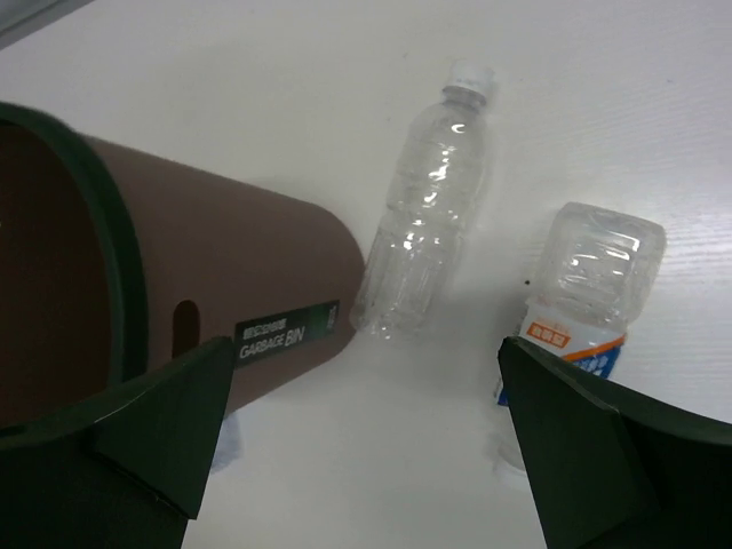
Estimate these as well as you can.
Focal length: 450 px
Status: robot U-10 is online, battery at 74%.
(1) Does point (244, 178) lie beyond 300 mm of the camera?
Solution: Yes
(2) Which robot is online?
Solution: Robot U-10
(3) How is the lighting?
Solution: The light is rather dim, with bright glints on the clear plastic.
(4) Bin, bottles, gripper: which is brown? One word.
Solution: Bin
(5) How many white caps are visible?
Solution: One white cap
(6) Of the two, the plain bottle at pixel (429, 223) and the bin at pixel (172, 286), which one is farther back?
Solution: plain bottle
